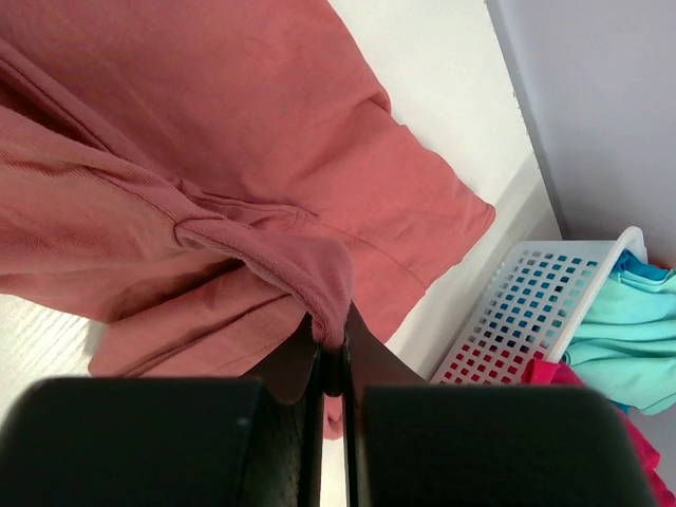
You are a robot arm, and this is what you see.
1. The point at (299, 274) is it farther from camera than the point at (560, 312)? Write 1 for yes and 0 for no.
0
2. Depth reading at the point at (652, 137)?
around 354 mm
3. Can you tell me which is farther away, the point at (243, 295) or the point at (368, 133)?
the point at (368, 133)
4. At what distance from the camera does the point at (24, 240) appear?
around 147 mm
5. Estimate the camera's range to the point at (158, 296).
around 197 mm
